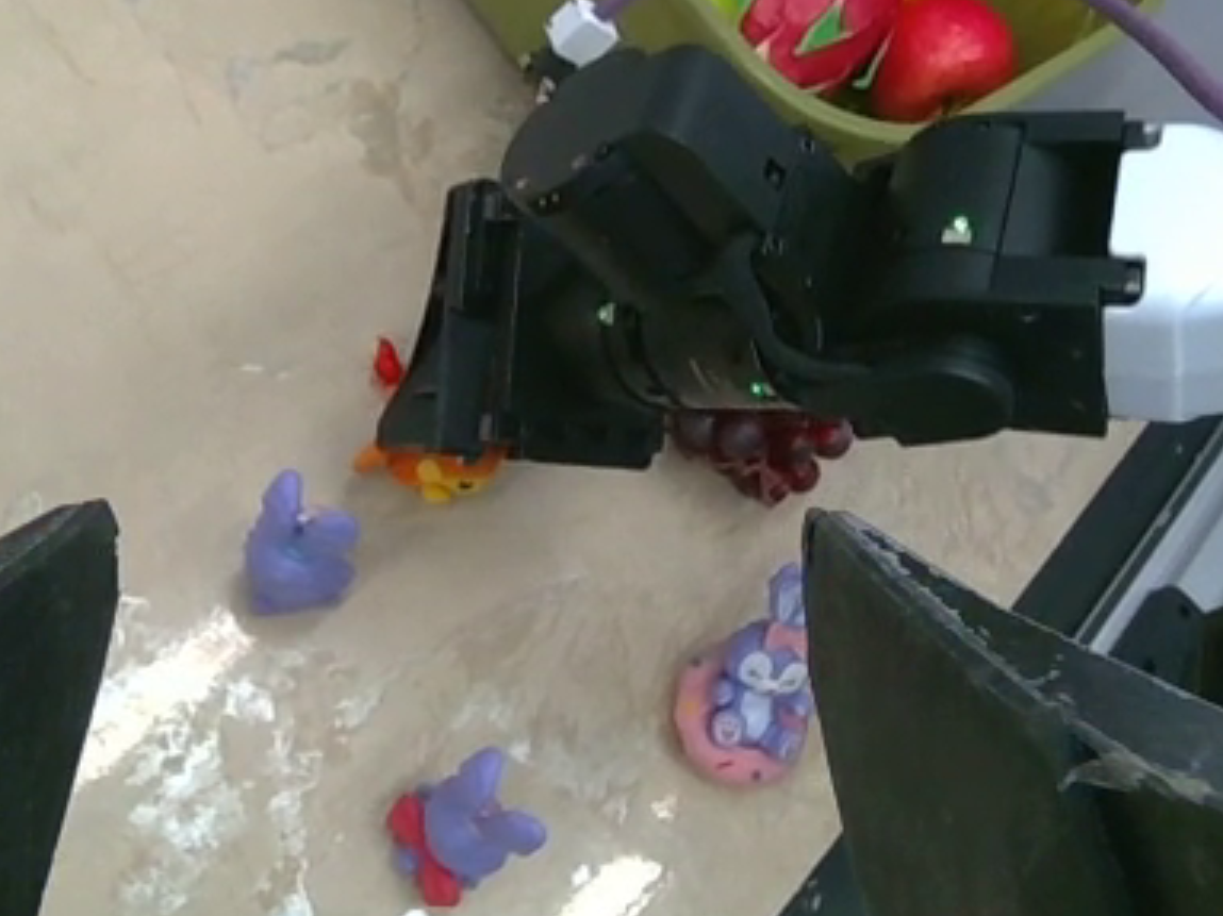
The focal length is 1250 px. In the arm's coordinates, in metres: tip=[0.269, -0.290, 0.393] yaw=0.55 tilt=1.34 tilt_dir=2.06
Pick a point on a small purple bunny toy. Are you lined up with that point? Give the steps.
Small purple bunny toy: at (298, 544)
Where the gripper would land if lowered straight down: (235, 849)
Offset right in the image ≈ 0.008 m
Offset up in the image ≈ 0.099 m
Image right, in the arm's axes = (cos(yaw), sin(yaw)) = (cos(0.55), sin(0.55)) = (0.853, 0.523)
Image up, in the arm's axes = (-sin(yaw), cos(yaw)) = (-0.523, 0.853)
Move = offset right × image right + offset up × image up = 0.008 × (0.853, 0.523) + 0.099 × (-0.523, 0.853) = (-0.045, 0.089) m
Goal = tip + move = (0.269, -0.290) + (-0.045, 0.089) = (0.224, -0.201) m
Length of the move = √((-0.045)² + 0.089²) = 0.100 m
Lined up (within 0.02 m)? 0.100 ≥ 0.02, so no
